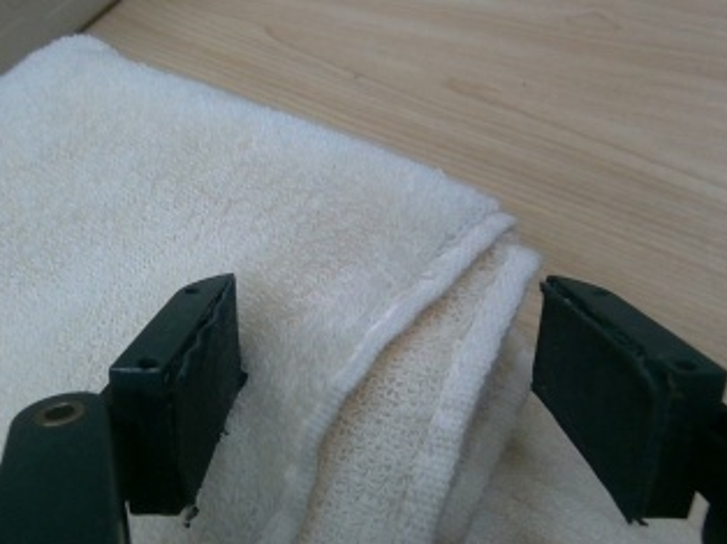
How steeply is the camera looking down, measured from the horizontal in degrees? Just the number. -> 58
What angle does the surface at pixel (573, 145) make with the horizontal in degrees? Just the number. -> 0
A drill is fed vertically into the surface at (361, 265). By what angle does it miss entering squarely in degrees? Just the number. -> 6
